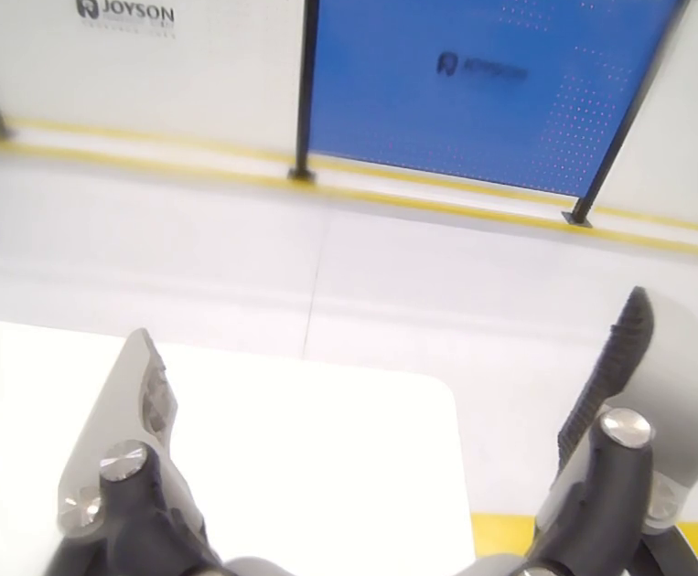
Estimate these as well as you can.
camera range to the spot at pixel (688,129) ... 189.1 centimetres
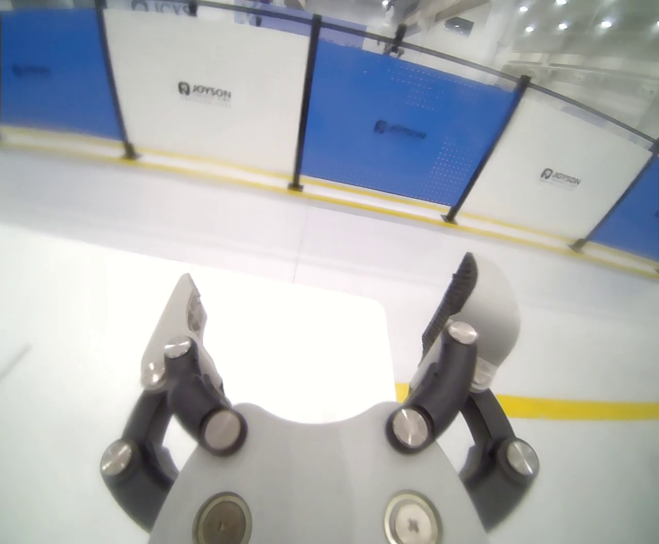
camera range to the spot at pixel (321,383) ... 35.9 centimetres
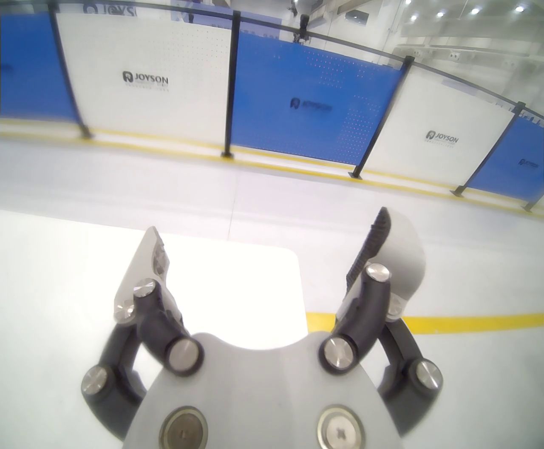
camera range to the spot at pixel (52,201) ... 132.3 centimetres
